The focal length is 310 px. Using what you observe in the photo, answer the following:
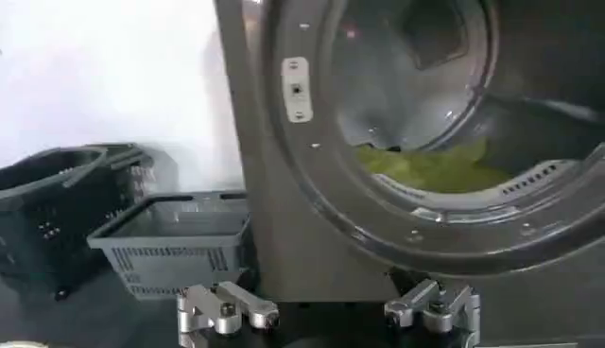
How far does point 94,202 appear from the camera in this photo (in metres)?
0.584

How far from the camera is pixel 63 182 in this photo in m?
0.535

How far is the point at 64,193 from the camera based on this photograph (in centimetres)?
53.6

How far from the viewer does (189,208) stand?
648mm

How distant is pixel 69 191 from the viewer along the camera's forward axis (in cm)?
54.2

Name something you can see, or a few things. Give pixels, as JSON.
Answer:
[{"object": "fabric", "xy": [430, 170]}]

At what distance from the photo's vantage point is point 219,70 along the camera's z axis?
1.948 ft

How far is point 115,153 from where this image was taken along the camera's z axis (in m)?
0.625
